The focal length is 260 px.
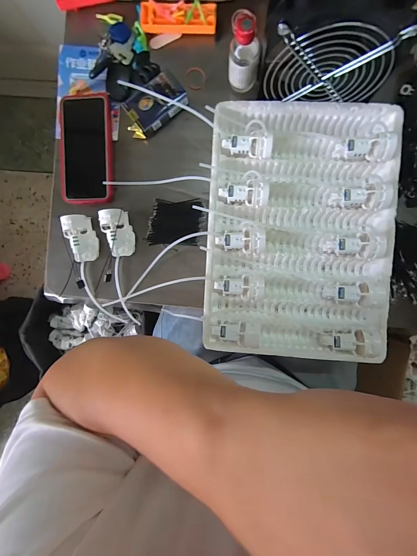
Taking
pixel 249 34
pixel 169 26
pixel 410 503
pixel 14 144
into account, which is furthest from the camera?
pixel 14 144

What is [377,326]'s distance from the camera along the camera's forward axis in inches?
13.67

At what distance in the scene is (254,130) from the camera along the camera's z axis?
0.349 m

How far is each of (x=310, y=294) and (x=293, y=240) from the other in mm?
85

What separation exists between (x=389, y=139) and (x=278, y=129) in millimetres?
144

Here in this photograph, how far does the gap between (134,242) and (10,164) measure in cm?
126.1

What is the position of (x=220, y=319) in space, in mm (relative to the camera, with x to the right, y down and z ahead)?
(17, 60, 369)

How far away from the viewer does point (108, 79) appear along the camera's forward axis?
391mm

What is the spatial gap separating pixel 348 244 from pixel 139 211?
307 mm

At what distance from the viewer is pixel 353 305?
35.4 cm

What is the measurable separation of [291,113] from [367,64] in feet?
0.306

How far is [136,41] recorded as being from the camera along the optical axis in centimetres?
38.6

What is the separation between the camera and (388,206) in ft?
1.105

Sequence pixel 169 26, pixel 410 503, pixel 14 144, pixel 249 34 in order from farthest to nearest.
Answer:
pixel 14 144 > pixel 169 26 > pixel 249 34 > pixel 410 503

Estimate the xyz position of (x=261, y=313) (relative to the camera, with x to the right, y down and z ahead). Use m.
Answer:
(0.079, 0.054, 0.385)

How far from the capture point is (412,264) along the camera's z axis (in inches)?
14.52

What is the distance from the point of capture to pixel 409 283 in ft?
1.224

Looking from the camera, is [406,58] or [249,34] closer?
[249,34]

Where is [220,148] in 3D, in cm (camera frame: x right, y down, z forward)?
(1.7, -18.1, 35.8)

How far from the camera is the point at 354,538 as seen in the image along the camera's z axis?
71 mm

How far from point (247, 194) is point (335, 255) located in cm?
15.0

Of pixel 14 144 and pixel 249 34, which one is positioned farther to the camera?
pixel 14 144

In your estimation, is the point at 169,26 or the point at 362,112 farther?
the point at 169,26
